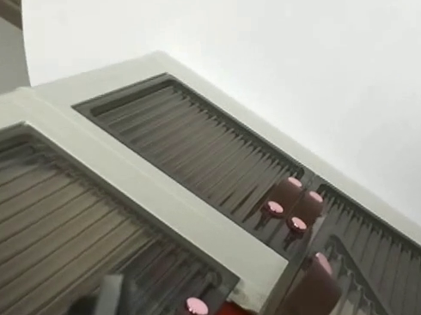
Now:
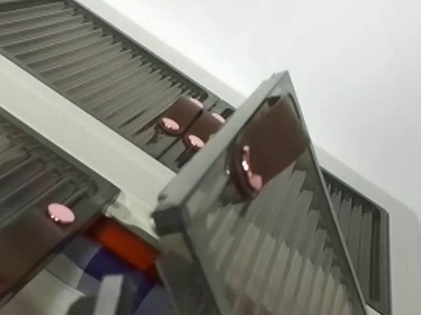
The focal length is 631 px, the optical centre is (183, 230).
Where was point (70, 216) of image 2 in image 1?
[205, 309]
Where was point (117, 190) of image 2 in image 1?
[237, 279]
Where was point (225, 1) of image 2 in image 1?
[320, 83]
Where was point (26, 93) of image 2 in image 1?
[155, 188]
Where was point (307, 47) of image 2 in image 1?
[398, 126]
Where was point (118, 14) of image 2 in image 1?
[220, 93]
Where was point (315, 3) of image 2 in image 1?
[407, 86]
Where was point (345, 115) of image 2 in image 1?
out of view
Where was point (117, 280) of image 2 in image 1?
on the gripper
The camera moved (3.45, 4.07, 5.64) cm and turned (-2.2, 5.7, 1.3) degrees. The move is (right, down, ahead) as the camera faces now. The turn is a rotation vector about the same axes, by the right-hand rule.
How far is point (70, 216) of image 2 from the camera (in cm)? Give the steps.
In image 1: (205, 309)
Lens distortion: small
Corrected for the turn = (205, 309) rotated by (2.2, -5.7, -1.3) degrees = (144, 285)
Shift in x = 144 - 70 = 74 px
Pixels from centre = 144 - 183 = -39 px
Depth = (focal length * move right - pixels from centre * move ahead) / shift = (631 * 3.45 - (-39) * 5.64) / 74 = (2176.95 - (-219.96)) / 74 = 2396.91 / 74 = 32.4 cm
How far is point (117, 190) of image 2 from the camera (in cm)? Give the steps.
In image 1: (237, 279)
Lens distortion: small
Corrected for the turn = (237, 279) rotated by (2.2, -5.7, -1.3) degrees = (175, 254)
Shift in y = 254 - 190 = 64 px
Pixels from centre = 254 - 230 = 24 px
Depth = (focal length * move down - pixels from centre * move ahead) / shift = (631 * 4.07 - 24 * 5.64) / 64 = (2568.17 - 135.36) / 64 = 2432.81 / 64 = 38.0 cm
